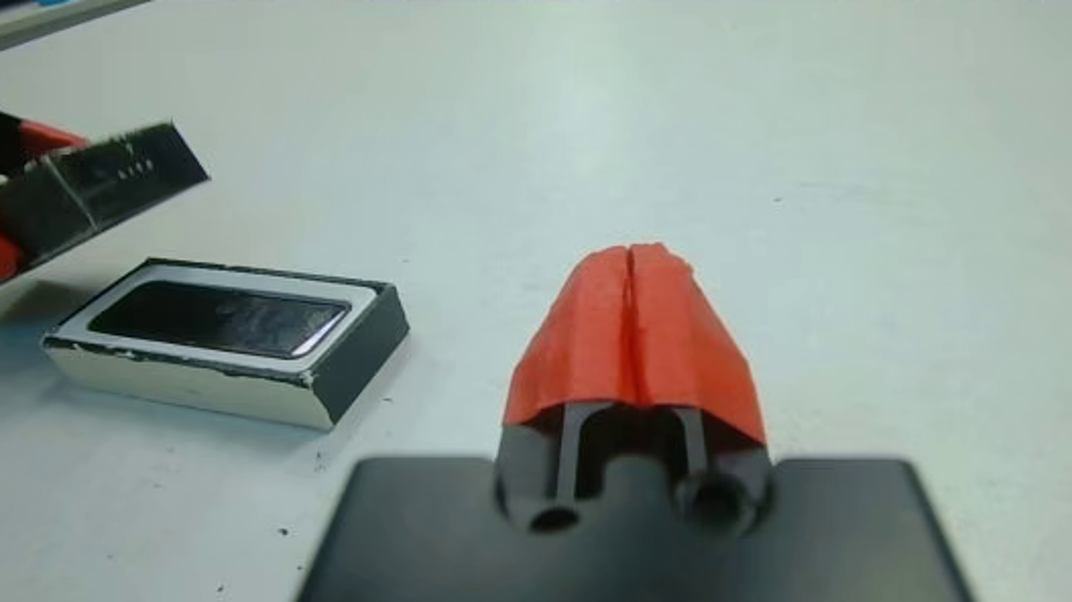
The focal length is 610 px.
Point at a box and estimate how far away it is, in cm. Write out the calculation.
Pixel: (265, 344)
Edge pixels: (59, 324), (387, 359)
Size in the image = sqrt((387 - 59)^2 + (359 - 324)^2) = 330 px
Physical size ≈ 10.7 cm
Distance from the camera = focal length * physical size / size in the image = 610 * 10.7 / 330 = 19.8 cm
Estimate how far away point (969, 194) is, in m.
0.287
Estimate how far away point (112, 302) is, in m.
0.206
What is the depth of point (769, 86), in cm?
43.0
